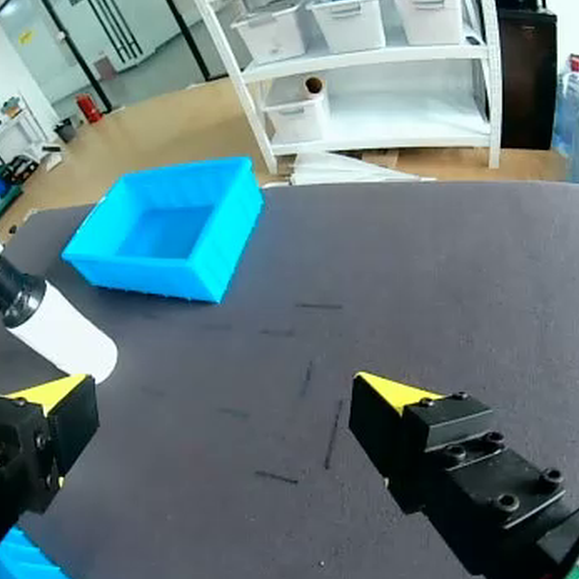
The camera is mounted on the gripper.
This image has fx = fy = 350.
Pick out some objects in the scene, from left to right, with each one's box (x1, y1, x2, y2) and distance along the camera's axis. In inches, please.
1. blue plastic bin: [62, 157, 264, 302], 19.2 in
2. red fire extinguisher: [77, 93, 103, 123], 157.2 in
3. white plastic storage box: [232, 3, 305, 63], 49.1 in
4. white metal shelf: [242, 30, 489, 83], 41.4 in
5. white plastic storage box: [264, 90, 330, 143], 58.7 in
6. white metal shelf: [272, 92, 491, 155], 59.1 in

